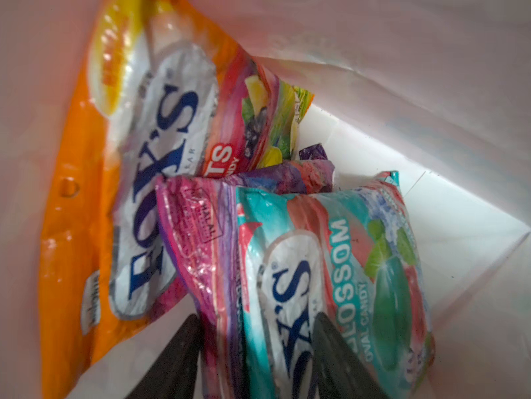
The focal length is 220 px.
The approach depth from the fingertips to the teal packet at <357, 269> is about 1.6 centimetres.
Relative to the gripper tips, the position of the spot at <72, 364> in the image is lower.
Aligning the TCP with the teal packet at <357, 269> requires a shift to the right.
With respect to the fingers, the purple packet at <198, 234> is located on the left.
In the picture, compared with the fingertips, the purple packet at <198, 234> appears higher.
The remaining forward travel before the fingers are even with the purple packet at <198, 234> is 0.6 centimetres.
